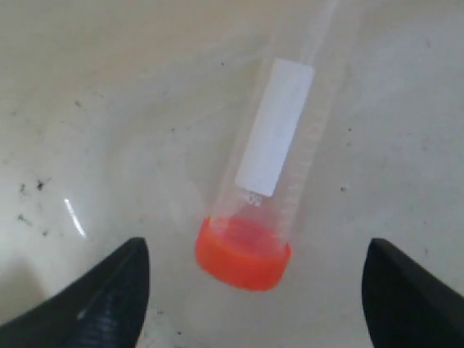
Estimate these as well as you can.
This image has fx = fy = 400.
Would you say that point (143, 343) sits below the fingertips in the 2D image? Yes.
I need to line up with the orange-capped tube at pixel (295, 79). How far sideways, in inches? Right by 0.6 inches.
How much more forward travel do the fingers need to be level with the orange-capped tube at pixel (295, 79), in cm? Approximately 5.1 centimetres.
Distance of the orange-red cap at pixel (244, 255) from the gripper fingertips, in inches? Approximately 0.6 inches.
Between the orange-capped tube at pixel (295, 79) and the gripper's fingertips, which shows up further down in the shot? The gripper's fingertips.
